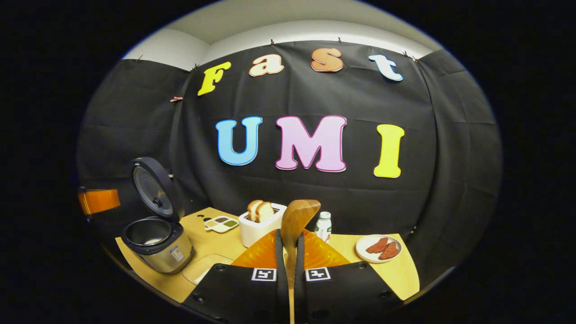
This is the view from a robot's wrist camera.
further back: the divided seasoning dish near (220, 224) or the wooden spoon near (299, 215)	The divided seasoning dish
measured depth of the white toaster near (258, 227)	44.4 centimetres
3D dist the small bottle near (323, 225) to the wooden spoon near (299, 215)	41.6 centimetres
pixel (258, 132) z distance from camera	74.3 centimetres
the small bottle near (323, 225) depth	46.3 centimetres
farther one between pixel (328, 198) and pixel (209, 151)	Pixel (209, 151)
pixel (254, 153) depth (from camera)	76.1 centimetres
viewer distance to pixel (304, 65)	63.9 centimetres
